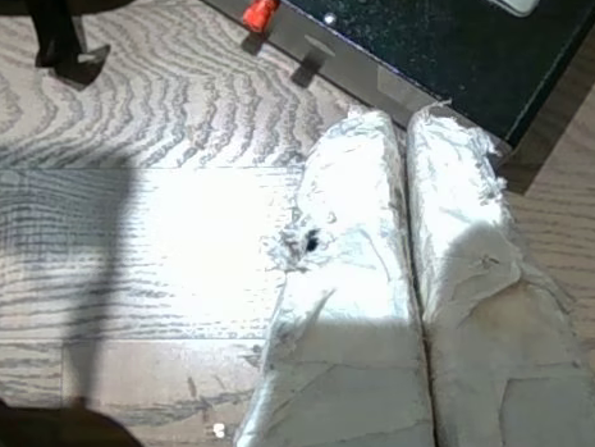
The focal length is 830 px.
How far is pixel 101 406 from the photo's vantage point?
0.633 m

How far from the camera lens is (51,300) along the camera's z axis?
644mm

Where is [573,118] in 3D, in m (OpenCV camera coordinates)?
(0.212, -0.080, 0.623)

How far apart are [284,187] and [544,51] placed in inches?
9.11

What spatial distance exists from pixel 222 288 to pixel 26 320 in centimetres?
15.3

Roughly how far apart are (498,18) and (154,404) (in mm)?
373

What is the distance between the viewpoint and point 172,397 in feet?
2.066

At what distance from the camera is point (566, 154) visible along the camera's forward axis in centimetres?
62.2

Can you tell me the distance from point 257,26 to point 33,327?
0.971 feet

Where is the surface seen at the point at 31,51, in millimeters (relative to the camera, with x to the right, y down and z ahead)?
(-213, -138, 664)

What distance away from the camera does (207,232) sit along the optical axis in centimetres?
64.0

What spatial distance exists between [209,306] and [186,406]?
0.249 feet

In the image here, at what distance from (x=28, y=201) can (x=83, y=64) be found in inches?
4.59

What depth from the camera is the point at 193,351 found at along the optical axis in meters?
0.632

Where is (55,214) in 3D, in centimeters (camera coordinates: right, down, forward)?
(-18.8, -0.7, 65.0)

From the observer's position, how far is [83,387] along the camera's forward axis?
2.085 ft

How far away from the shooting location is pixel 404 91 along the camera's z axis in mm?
517

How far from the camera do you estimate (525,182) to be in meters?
0.622
